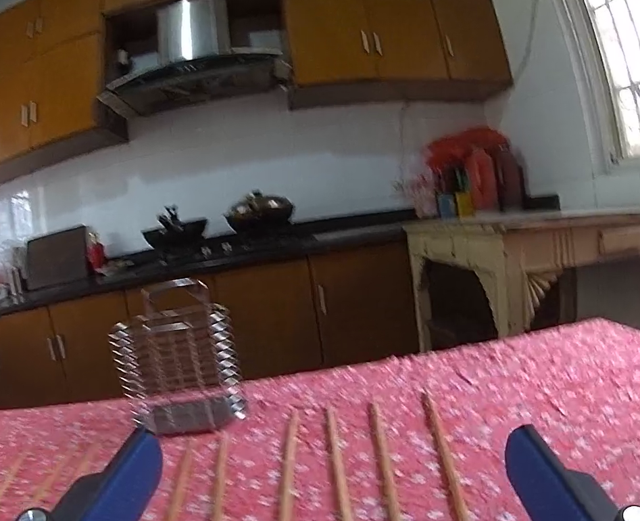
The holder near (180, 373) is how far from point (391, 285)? 1274 millimetres
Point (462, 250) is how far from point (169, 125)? 1676 millimetres
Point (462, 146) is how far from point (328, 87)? 732 millimetres
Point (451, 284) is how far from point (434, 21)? 1321 millimetres
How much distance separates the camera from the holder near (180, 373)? 443 millimetres
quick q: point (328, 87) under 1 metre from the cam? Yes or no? no
